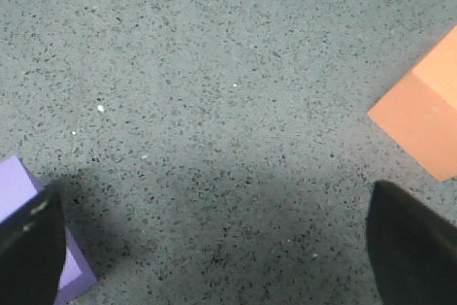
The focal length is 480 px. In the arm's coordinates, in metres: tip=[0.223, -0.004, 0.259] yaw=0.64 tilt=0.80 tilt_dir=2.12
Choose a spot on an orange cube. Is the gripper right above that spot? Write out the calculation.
Orange cube: at (456, 112)
Going straight down, the gripper lands at: (202, 273)
Offset right in the image: about 0.127 m
Offset up in the image: about 0.072 m
Image right, in the arm's axes = (cos(yaw), sin(yaw)) = (cos(0.64), sin(0.64)) = (0.802, 0.597)
Image up, in the arm's axes = (-sin(yaw), cos(yaw)) = (-0.597, 0.802)
Move = offset right * image right + offset up * image up = 0.127 * (0.802, 0.597) + 0.072 * (-0.597, 0.802) = (0.059, 0.134) m
Target = tip + move = (0.223, -0.004) + (0.059, 0.134) = (0.282, 0.130) m
Length of the move = sqrt(0.059^2 + 0.134^2) = 0.146 m
Lined up (within 0.02 m)? 0.146 >= 0.02, so no
